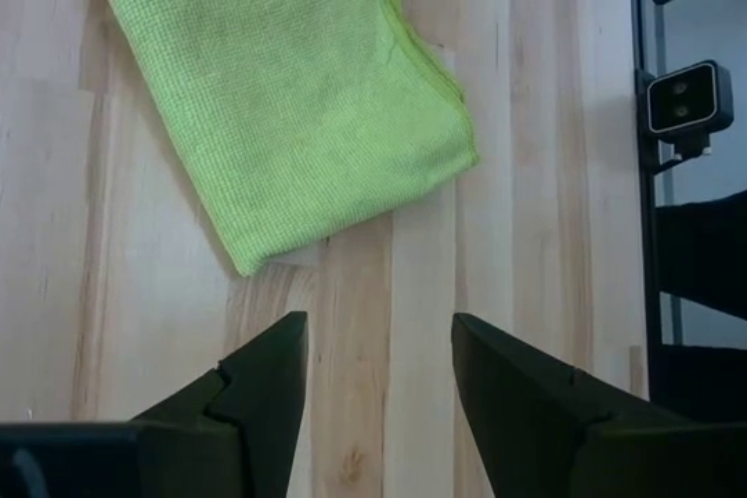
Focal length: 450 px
Seen from the wrist camera, the green towel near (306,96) is offset from the fingertips by 2.7 cm left.
The depth at the green towel is 22.3 cm.
